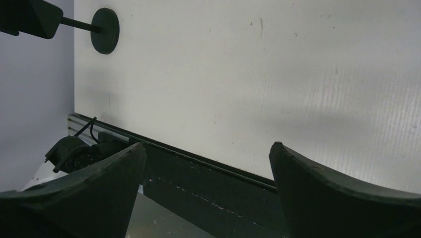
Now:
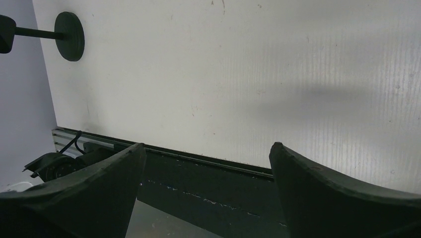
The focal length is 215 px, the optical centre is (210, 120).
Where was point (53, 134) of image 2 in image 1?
[68, 119]
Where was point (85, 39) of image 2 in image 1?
[119, 35]
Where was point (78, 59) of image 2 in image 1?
[109, 52]
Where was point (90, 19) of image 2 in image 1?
[128, 18]
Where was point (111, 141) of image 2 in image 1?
[127, 135]
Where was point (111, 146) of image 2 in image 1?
[127, 139]
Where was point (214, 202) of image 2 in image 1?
[221, 207]
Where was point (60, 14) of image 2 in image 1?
[100, 9]
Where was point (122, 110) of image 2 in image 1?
[144, 107]
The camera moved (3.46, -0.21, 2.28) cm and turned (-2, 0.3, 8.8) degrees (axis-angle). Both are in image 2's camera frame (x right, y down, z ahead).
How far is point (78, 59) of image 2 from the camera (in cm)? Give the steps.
In image 1: (109, 52)
Lens distortion: small
Corrected for the turn = (109, 52) rotated by (2, -0.3, -8.8) degrees = (97, 60)
Shift in x = 97 − 78 = 19 px
Pixels from centre = 97 − 210 = -113 px
Depth = (focal length × move right − pixels from centre × move ahead) ÷ shift = (215 × 3.46 − (-113) × 2.28) ÷ 19 = (743.9 − (-257.64)) ÷ 19 = 1001.54 ÷ 19 = 52.7 cm
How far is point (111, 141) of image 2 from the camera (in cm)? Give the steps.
In image 1: (127, 135)
Lens distortion: small
Corrected for the turn = (127, 135) rotated by (2, -0.3, -8.8) degrees = (129, 140)
Shift in x = 129 − 111 = 18 px
Pixels from centre = 129 − 210 = -81 px
Depth = (focal length × move right − pixels from centre × move ahead) ÷ shift = (215 × 3.46 − (-81) × 2.28) ÷ 18 = (743.9 − (-184.68)) ÷ 18 = 928.58 ÷ 18 = 51.6 cm
